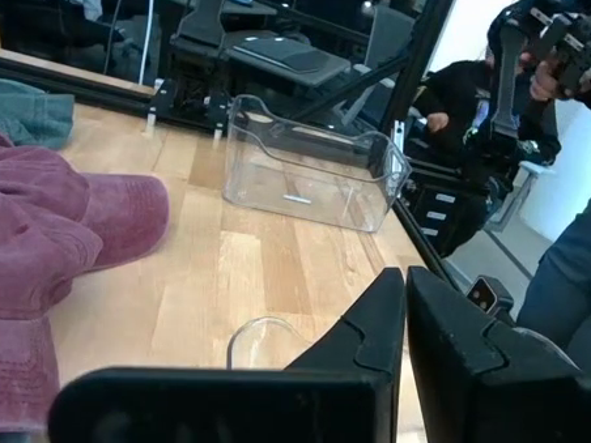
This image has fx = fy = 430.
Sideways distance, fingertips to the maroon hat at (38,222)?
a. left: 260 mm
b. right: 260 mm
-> a
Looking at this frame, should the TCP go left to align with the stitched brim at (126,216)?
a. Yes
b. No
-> a
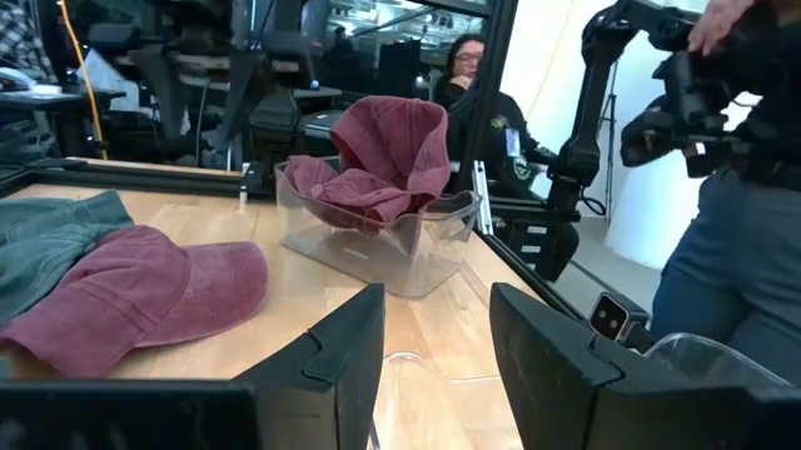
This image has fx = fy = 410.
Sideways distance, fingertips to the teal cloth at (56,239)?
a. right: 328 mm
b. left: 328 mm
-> b
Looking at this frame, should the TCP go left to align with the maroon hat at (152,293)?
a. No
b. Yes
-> b
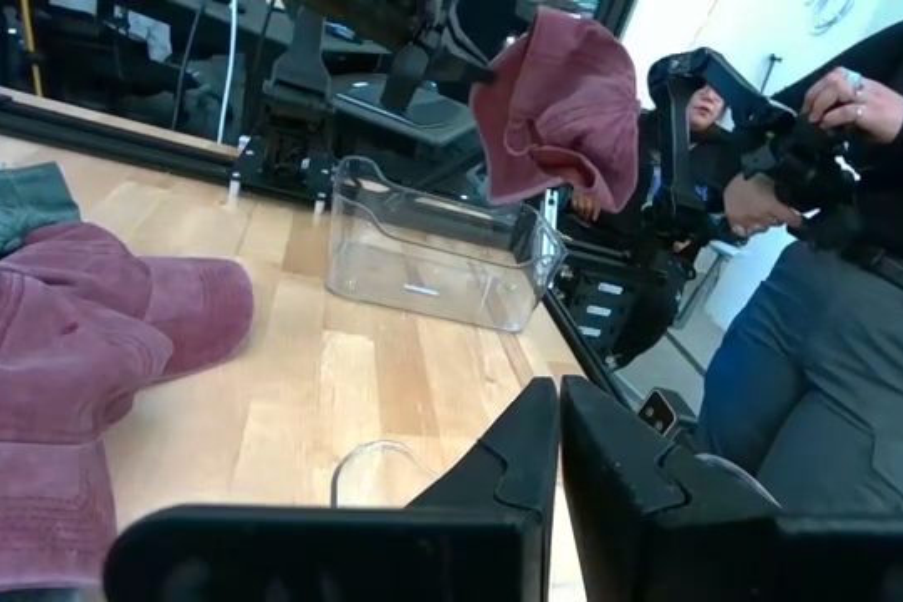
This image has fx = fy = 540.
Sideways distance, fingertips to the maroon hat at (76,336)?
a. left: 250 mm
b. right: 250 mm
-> a
